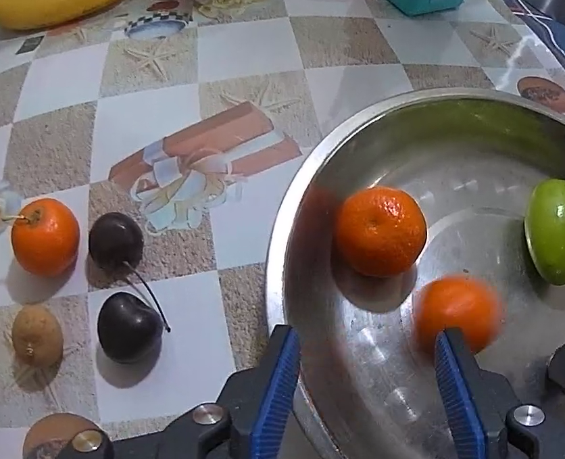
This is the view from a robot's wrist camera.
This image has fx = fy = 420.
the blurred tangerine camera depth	0.139m
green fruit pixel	(555, 230)
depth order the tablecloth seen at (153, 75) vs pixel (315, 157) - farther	The tablecloth seen at (153, 75)
